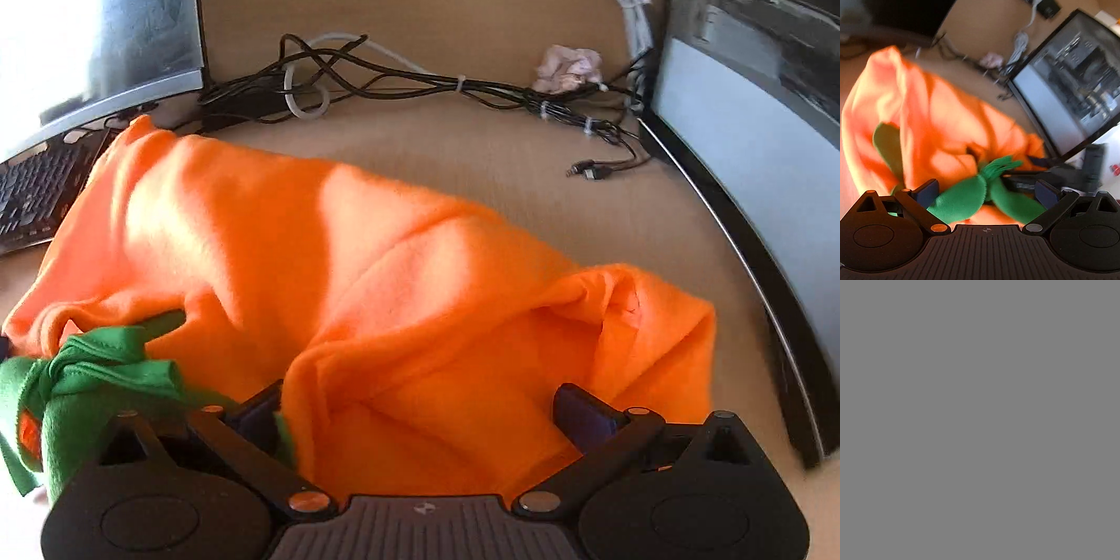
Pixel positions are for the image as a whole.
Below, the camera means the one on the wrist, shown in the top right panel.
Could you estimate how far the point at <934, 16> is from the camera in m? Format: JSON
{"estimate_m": 0.176}

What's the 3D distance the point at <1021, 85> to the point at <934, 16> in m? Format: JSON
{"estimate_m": 0.394}

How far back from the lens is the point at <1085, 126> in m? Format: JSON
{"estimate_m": 0.347}

